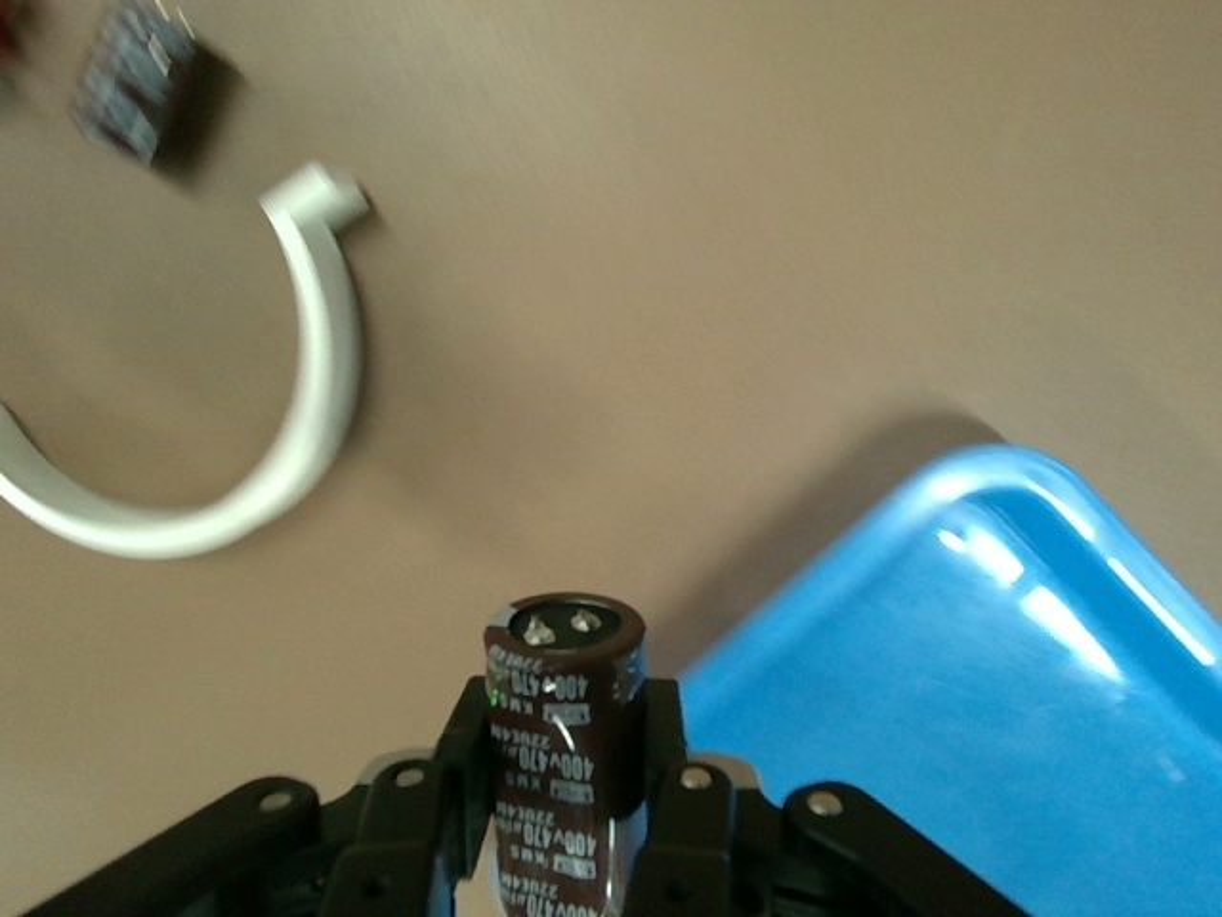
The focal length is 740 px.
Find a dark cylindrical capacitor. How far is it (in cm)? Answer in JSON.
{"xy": [566, 650], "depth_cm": 12.9}
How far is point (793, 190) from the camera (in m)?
0.255
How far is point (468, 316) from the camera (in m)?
0.273
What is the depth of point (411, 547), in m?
0.293
